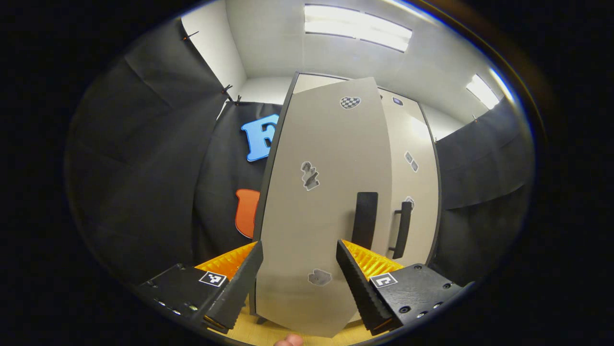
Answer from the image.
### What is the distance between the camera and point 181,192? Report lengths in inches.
Approx. 24 in

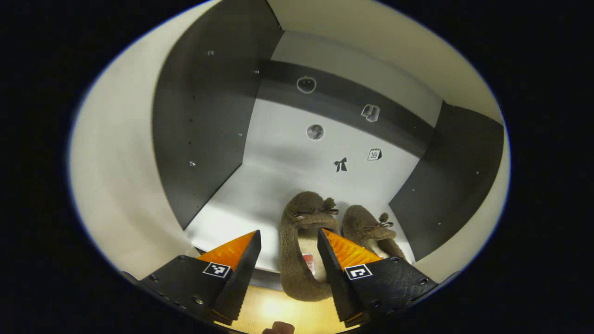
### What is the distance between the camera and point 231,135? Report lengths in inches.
Approx. 10 in

